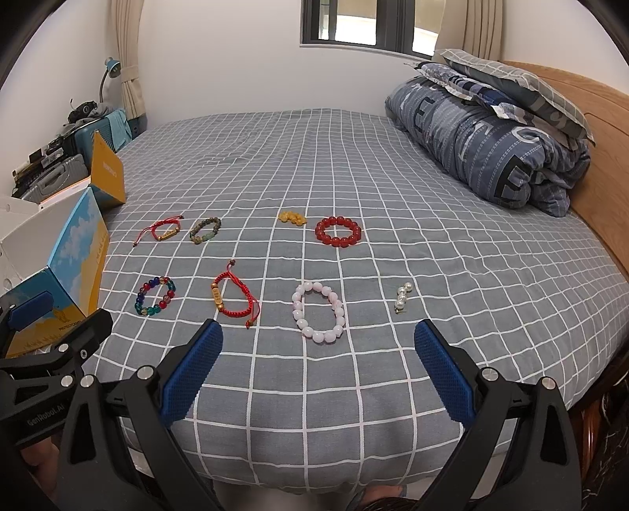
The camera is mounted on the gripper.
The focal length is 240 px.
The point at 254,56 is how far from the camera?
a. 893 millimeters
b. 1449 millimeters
a
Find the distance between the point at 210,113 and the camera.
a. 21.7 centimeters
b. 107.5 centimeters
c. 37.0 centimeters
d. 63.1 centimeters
b
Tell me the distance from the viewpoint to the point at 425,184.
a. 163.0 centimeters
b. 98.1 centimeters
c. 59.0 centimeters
c
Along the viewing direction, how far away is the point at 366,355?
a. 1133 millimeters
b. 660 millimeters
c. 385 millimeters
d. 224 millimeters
d
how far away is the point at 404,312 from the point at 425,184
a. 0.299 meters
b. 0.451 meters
b
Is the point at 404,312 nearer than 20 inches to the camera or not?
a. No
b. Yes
b
